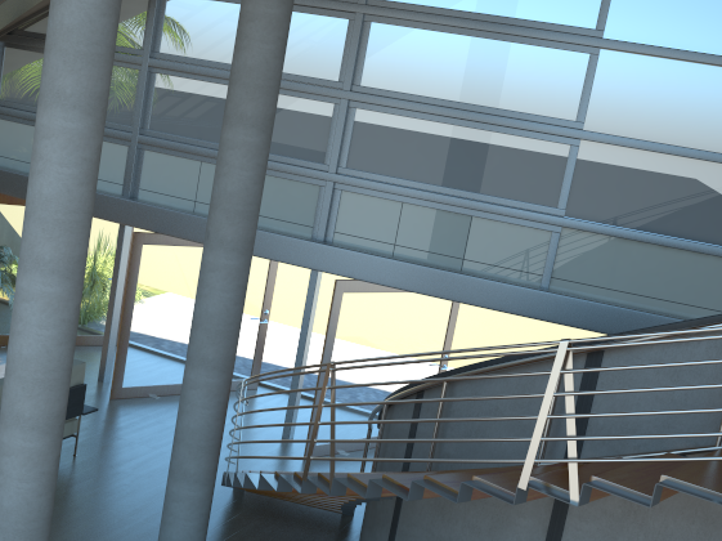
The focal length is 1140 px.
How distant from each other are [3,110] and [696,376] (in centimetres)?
1023

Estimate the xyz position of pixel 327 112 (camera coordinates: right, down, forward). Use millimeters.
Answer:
(-367, -1695, 12402)

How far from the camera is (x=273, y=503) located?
420 inches

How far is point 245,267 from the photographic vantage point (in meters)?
8.59

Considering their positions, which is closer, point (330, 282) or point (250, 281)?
point (250, 281)

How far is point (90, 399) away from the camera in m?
12.9

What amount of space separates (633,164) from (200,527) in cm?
568

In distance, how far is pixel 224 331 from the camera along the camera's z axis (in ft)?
28.2

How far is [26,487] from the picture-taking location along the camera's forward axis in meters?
6.48

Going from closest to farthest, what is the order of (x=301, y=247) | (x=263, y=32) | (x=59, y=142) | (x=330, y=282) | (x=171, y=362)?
(x=59, y=142), (x=263, y=32), (x=301, y=247), (x=171, y=362), (x=330, y=282)

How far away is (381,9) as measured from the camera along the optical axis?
1206 centimetres

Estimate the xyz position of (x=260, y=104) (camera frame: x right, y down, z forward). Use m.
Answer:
(-0.73, -1.20, 8.36)

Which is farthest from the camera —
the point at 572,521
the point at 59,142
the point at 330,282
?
the point at 330,282

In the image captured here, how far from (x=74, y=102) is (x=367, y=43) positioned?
6387 mm

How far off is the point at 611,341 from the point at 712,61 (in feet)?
17.3

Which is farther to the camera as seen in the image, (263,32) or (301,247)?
(301,247)

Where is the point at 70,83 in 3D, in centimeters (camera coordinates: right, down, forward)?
(-158, -101, 615)

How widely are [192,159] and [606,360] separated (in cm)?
712

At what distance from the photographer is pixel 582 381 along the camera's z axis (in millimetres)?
7177

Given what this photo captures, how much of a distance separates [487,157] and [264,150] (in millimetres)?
3987

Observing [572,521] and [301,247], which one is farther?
[301,247]

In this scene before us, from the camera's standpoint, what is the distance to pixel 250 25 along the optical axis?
27.2ft

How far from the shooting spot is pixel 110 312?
1357 centimetres
